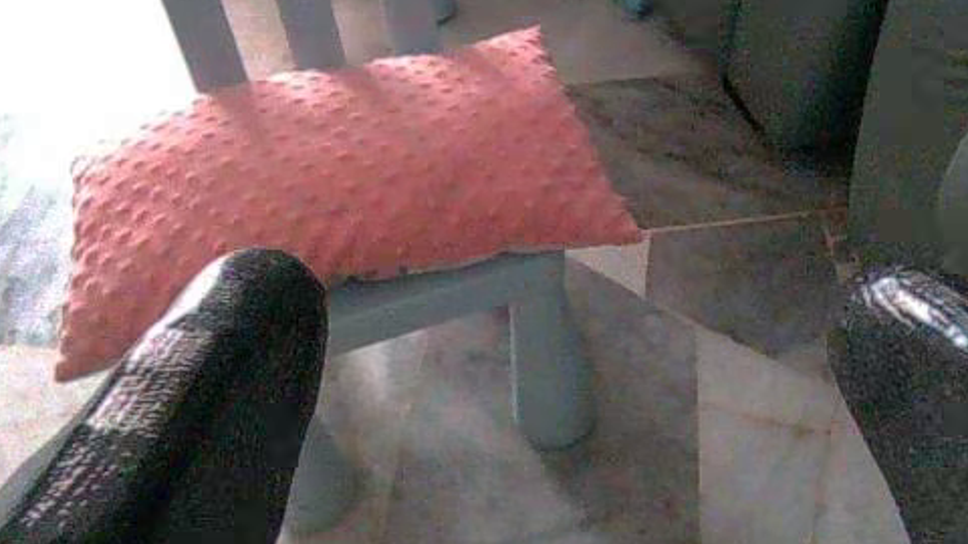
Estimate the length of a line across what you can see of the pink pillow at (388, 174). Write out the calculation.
True size ≈ 39.6 cm
Edges: (74, 251), (581, 127)
Size in pixels = √((581 − 74)² + (251 − 127)²) = 522 px
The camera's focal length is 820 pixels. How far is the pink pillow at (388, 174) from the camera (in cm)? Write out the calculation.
Distance from the camera = focal length × true size ÷ size in pixels = 820 × 39.6 ÷ 522 = 62.2 cm
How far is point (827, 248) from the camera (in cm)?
102.6
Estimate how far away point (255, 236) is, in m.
0.580
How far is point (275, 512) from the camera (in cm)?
8.7
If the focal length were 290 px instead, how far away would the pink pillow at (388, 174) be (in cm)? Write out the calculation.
Distance from the camera = focal length × true size ÷ size in pixels = 290 × 39.6 ÷ 522 = 22.0 cm
